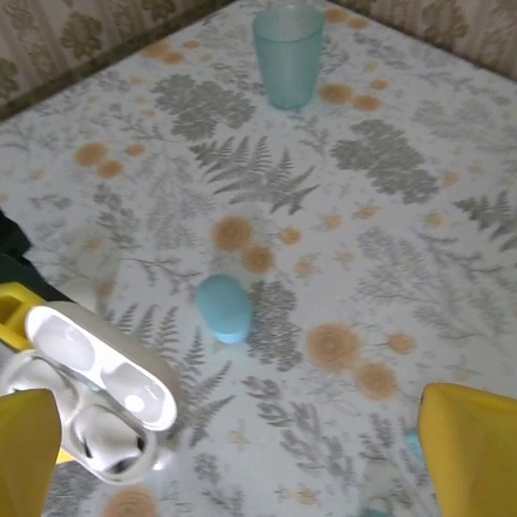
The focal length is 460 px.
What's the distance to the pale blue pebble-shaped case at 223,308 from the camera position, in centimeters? ~37.4 centimeters
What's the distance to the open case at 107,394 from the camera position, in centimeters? ~15.0 centimeters
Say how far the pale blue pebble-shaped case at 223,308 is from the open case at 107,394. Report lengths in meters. ~0.227 meters
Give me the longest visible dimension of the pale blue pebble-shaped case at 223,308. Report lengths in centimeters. ~6.1 centimeters
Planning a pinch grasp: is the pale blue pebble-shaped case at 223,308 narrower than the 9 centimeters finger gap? yes
